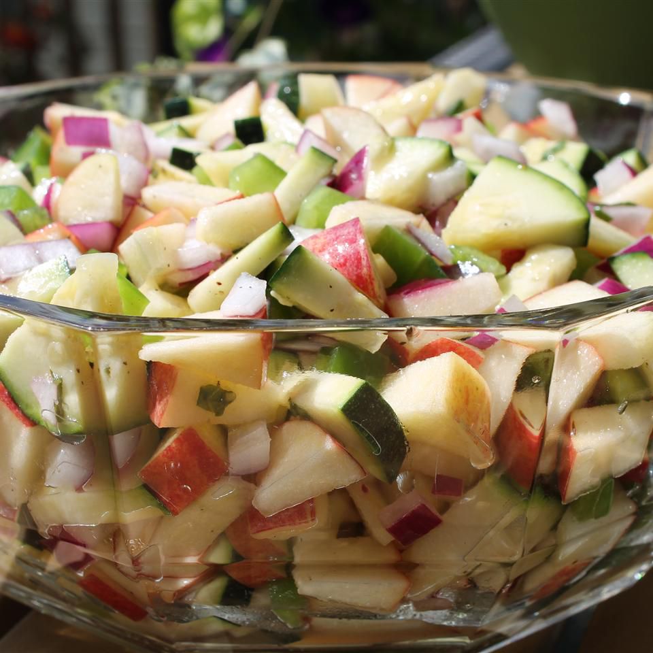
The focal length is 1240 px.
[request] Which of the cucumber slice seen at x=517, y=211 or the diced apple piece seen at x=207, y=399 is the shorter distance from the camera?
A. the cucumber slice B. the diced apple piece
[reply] B
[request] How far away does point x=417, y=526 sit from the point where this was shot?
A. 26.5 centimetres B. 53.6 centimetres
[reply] A
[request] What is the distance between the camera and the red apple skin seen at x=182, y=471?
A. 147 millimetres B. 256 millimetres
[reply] B
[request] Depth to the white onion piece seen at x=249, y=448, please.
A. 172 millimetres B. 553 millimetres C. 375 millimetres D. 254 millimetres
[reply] D
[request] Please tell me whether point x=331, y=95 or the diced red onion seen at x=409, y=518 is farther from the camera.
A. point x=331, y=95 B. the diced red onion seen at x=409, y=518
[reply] A
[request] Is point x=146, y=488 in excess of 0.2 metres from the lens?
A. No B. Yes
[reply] B
